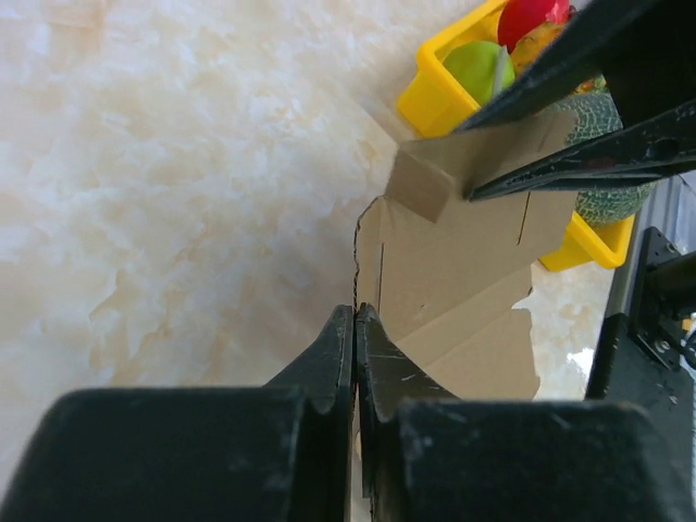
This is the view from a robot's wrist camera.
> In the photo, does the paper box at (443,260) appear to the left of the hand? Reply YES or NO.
NO
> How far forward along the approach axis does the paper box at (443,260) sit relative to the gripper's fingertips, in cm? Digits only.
5.9
